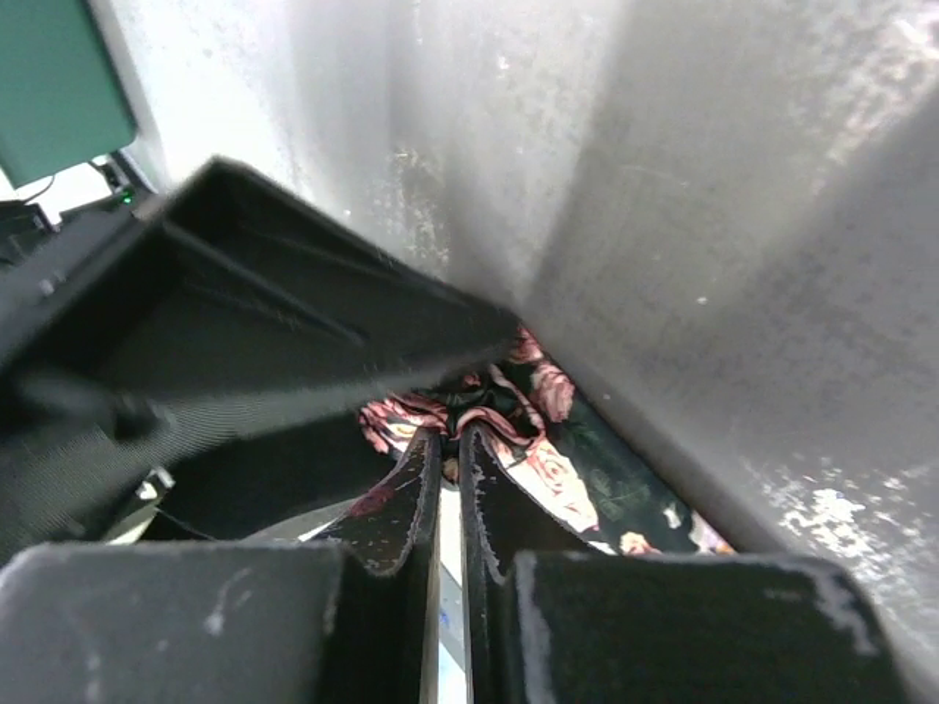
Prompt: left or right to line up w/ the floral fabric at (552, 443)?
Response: right

